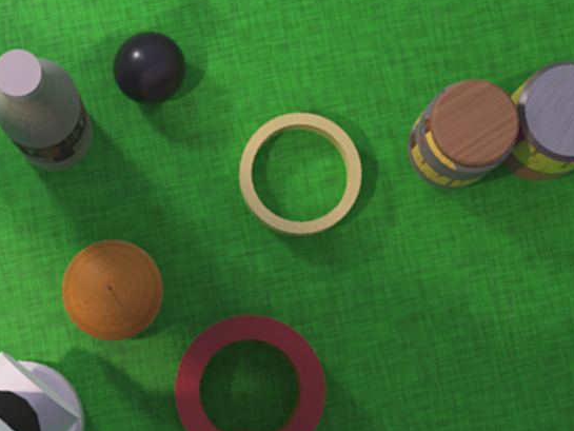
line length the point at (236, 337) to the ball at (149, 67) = 8.4 in.
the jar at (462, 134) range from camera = 41.9 in.
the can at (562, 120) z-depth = 42.5 in.
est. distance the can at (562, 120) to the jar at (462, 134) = 3.0 in.
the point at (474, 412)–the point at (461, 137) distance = 9.1 in.
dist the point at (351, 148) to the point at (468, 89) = 4.9 in.
